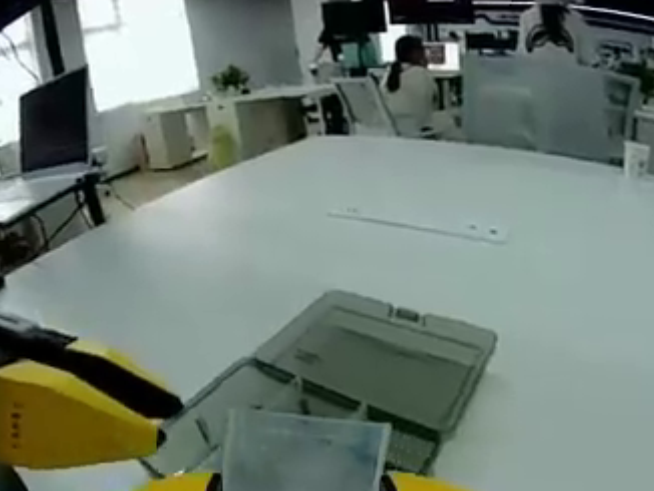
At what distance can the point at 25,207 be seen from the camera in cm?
65.8

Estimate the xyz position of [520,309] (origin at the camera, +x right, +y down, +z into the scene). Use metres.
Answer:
(0.203, 0.062, 0.407)

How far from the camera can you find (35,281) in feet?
1.920

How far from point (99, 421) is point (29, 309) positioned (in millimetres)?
551

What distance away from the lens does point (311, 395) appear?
0.281m

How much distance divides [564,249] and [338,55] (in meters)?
4.236

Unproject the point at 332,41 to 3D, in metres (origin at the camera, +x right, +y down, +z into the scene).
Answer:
(0.091, -2.129, 4.038)

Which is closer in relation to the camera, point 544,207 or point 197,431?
point 197,431

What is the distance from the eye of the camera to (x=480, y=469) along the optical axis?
24.3cm

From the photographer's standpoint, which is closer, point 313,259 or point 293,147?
point 313,259

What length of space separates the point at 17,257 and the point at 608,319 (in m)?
3.294

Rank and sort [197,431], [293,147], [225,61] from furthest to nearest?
[225,61] → [293,147] → [197,431]

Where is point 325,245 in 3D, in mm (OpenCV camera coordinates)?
(-1, 0, 589)

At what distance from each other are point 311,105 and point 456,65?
189.3 cm

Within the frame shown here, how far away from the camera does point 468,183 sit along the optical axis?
2.617ft

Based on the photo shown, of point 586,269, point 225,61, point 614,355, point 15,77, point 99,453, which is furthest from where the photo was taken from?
point 225,61

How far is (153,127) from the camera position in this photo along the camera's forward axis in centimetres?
429.8

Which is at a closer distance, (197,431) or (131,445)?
(131,445)

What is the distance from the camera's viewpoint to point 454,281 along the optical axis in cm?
46.9

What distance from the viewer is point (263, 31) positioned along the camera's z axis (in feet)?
18.515

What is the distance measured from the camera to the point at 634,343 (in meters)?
0.330

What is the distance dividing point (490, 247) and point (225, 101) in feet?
12.448

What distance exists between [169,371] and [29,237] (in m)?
2.904
